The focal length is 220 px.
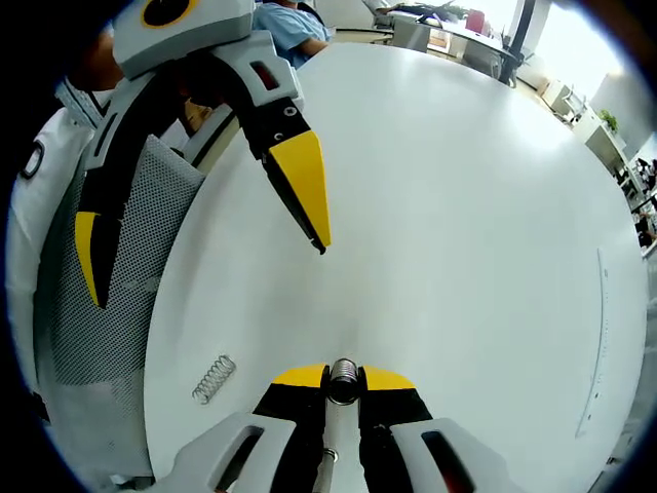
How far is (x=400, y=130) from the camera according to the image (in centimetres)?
21.0

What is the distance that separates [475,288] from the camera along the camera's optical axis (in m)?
0.156

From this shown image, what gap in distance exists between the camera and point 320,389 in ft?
0.251

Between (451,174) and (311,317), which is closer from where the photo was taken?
(311,317)

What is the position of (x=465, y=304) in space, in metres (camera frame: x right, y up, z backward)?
(0.104, -0.034, -0.152)

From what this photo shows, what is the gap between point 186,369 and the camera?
0.145 metres

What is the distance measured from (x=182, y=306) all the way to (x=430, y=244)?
22.8cm

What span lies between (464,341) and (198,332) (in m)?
0.222

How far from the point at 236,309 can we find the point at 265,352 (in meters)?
0.042

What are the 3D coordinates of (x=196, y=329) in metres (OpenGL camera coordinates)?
(-0.124, -0.059, -0.156)

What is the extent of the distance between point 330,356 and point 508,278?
0.172 meters

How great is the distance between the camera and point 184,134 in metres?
0.988

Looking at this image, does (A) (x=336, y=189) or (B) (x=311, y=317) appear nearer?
(B) (x=311, y=317)

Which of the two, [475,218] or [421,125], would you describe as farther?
[421,125]

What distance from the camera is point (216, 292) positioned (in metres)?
0.165

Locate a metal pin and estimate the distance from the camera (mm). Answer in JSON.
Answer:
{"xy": [344, 383], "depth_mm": 89}

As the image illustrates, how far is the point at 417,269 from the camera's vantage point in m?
0.163

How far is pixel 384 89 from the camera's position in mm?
241
